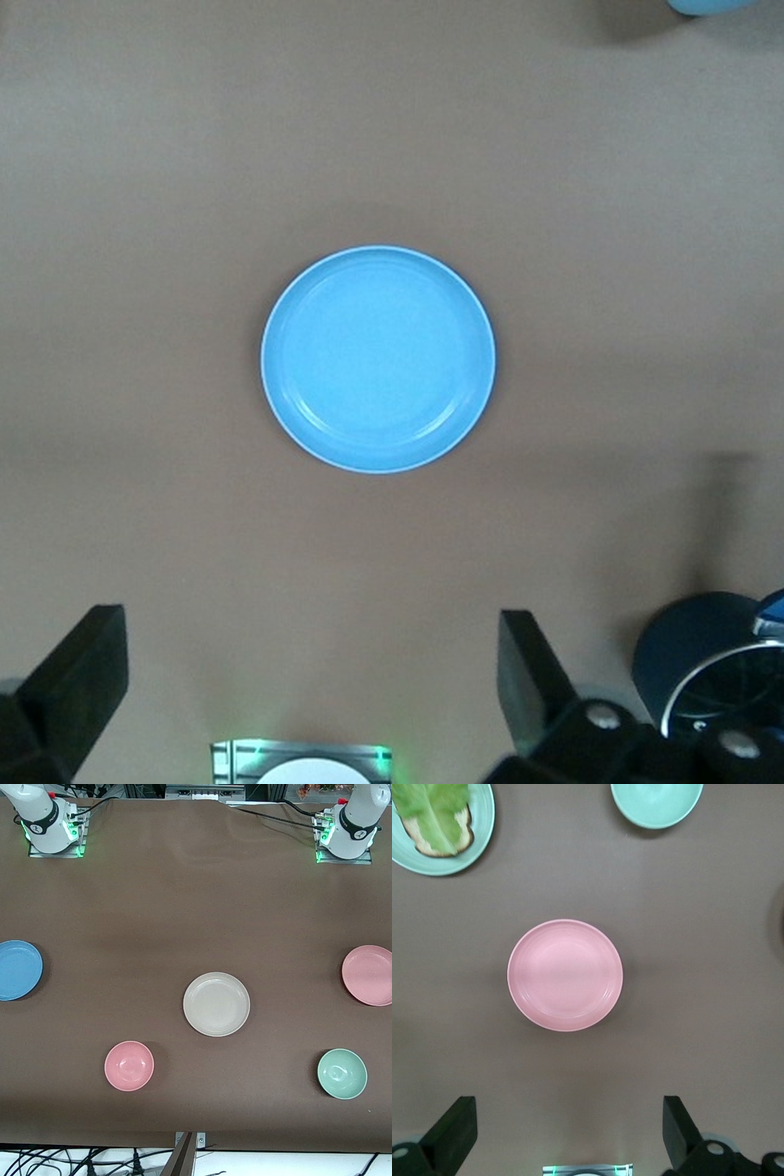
TCP lateral offset to the blue plate at pixel column 379, row 359 (m; positive means left):
-0.03
EE-frame vertical error the blue plate at pixel column 379, row 359 (m; count down as positive):
-0.04
the blue plate at pixel column 379, row 359 offset from the fingertips along pointing direction (m):
0.40
